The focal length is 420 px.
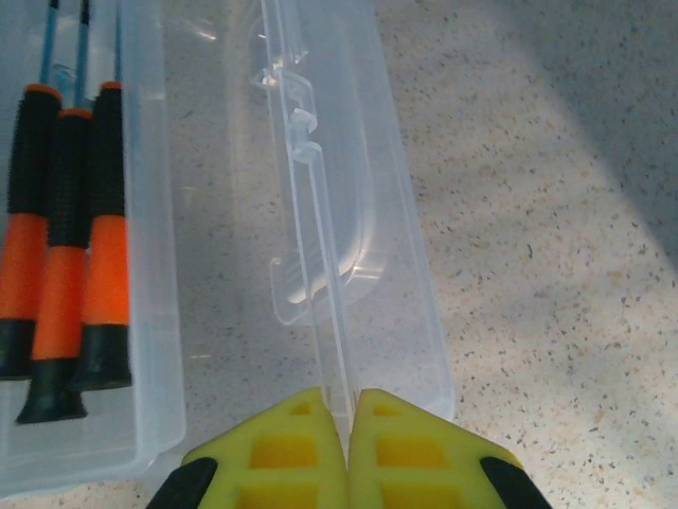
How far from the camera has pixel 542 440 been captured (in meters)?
0.216

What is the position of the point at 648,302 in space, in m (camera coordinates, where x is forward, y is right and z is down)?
(0.222, 0.167, 0.024)

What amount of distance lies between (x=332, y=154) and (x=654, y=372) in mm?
217

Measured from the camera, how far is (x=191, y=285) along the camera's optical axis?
0.273 m

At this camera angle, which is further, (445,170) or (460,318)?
(445,170)

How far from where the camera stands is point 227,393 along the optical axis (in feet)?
0.828

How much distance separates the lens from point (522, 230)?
0.242 m

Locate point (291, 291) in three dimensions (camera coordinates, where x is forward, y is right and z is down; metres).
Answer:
(0.261, -0.030, 0.020)

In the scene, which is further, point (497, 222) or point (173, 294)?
point (173, 294)

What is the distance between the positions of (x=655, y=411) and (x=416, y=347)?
0.405ft

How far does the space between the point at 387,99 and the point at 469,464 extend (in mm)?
256

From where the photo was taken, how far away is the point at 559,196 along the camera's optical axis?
0.243m

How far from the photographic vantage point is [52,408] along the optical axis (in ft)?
0.363

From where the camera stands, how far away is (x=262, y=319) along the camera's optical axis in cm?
25.9

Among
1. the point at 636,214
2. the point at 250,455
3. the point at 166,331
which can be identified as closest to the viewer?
the point at 250,455

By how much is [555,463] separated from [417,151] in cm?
19.3

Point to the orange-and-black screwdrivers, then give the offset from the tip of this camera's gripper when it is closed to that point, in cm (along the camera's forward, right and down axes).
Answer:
[64,233], offset (3.2, -8.5, -4.2)

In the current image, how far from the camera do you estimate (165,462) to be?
0.827ft
